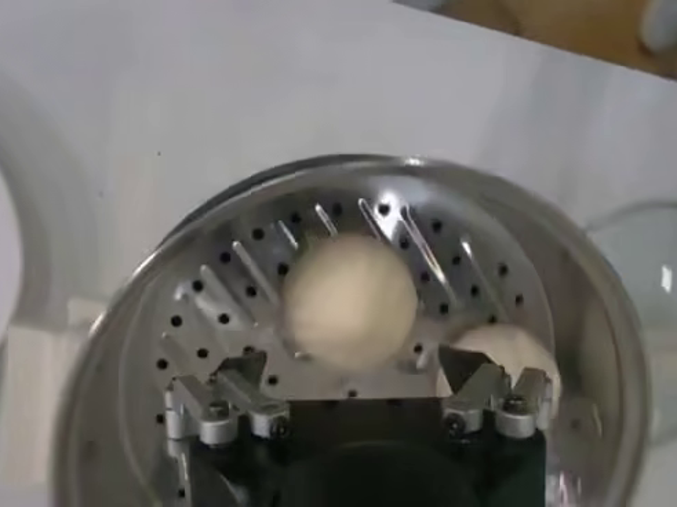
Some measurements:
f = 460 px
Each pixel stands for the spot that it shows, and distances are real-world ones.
What's the as-the-crow-flies distance from pixel (x=277, y=207) to pixel (x=643, y=109)? Reply in plain English. Roughly 398 millimeters.
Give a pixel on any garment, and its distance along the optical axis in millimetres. I'd need a view that shows the garment, and this one doesn't.
What is the distance between the camera and the baozi at pixel (x=352, y=302)? Reply in plain English. 227 millimeters.
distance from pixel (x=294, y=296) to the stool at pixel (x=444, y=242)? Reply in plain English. No stool in view, so I can't say.
Pixel (x=116, y=358) — depth? Reply in plain English. The depth is 245 millimeters.
